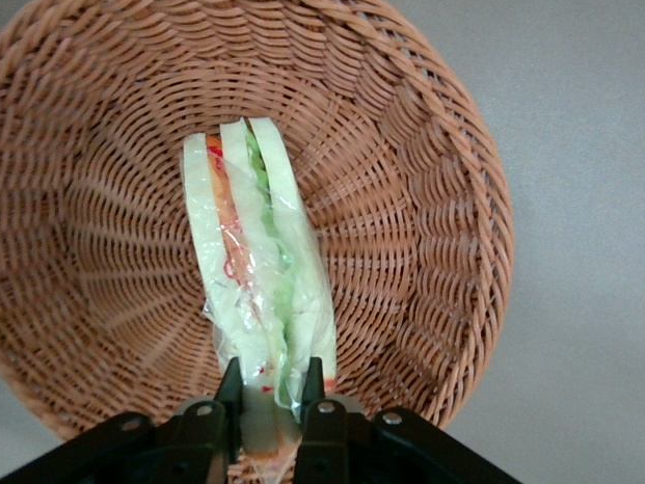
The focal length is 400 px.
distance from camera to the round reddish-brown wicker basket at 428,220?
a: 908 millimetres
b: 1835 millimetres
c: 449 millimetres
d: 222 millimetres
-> d: 222 millimetres
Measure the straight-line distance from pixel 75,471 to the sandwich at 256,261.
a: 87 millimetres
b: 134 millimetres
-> a: 87 millimetres
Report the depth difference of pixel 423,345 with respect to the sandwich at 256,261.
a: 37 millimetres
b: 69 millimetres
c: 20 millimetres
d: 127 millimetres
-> b: 69 millimetres
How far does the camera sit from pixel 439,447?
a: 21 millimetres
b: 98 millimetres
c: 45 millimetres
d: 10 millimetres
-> b: 98 millimetres
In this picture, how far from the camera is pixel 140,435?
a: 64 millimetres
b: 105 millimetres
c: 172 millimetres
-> b: 105 millimetres
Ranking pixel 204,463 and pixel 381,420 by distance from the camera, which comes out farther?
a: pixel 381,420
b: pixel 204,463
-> a: pixel 381,420
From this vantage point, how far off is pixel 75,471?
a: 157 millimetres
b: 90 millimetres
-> b: 90 millimetres
